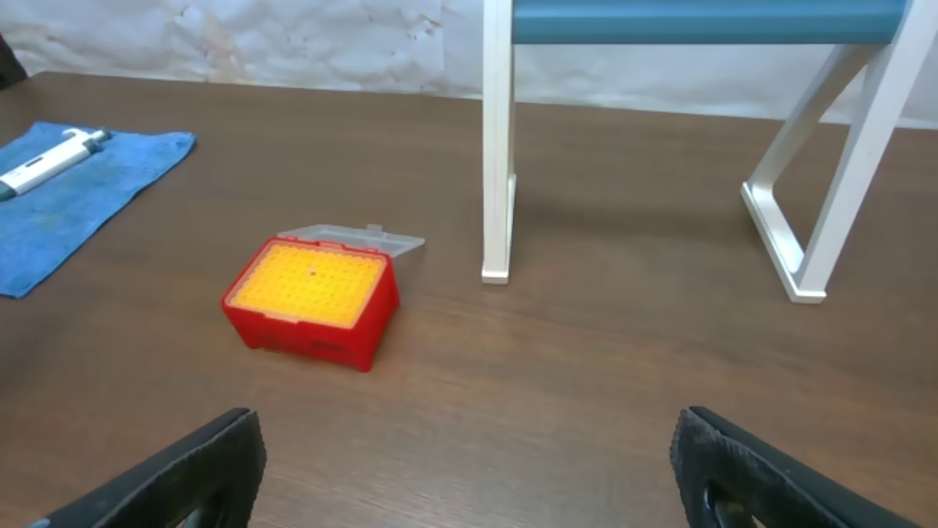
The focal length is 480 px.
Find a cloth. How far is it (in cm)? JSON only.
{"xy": [50, 219], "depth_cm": 57.5}
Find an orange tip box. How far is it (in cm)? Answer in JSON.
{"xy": [311, 301], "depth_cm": 38.7}
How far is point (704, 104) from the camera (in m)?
0.663
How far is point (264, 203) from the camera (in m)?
0.578
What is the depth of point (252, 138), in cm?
69.0
